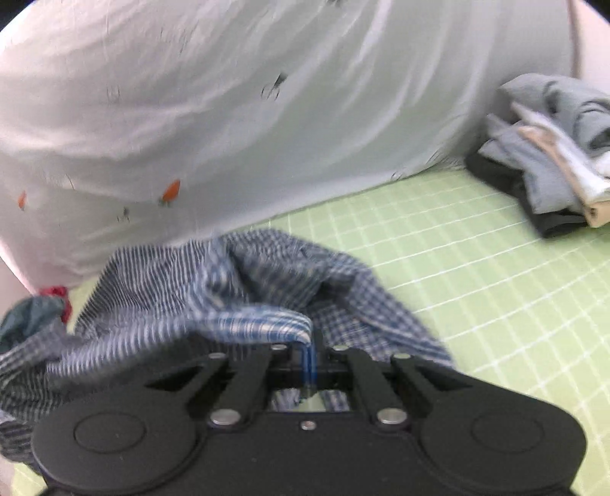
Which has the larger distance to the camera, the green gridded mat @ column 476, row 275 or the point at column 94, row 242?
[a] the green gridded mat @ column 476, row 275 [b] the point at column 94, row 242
b
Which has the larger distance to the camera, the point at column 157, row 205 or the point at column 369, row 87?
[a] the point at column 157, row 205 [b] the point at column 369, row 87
a
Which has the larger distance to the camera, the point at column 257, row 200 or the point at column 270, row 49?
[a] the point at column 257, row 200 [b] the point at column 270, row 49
a
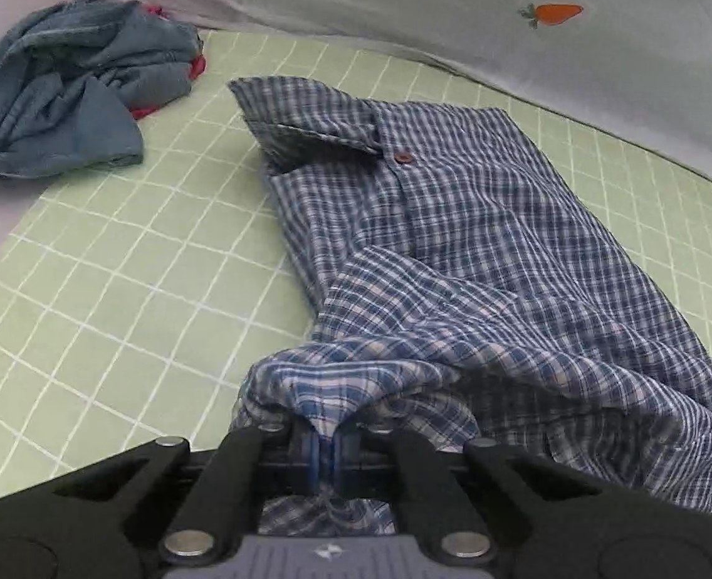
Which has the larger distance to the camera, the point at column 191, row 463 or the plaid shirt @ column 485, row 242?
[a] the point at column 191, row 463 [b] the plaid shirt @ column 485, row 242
b
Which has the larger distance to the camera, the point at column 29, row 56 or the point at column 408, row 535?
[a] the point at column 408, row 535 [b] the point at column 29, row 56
b
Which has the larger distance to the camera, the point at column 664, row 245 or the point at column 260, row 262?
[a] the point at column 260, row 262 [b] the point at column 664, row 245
b
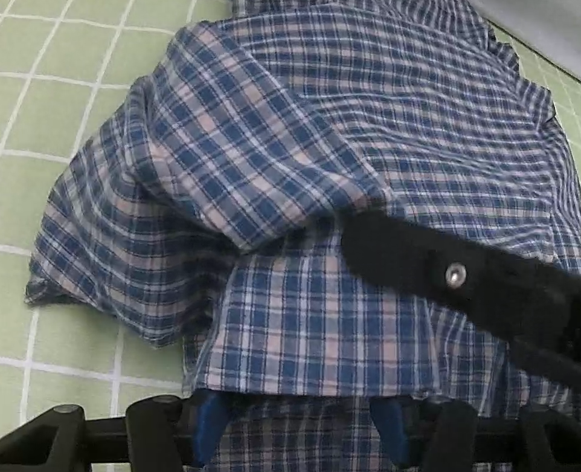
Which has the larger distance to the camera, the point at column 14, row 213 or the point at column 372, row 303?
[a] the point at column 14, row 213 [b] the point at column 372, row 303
a
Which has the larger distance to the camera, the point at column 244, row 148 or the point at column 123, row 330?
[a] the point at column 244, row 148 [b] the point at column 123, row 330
b
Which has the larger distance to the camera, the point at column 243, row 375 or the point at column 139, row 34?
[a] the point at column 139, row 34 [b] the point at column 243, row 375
a
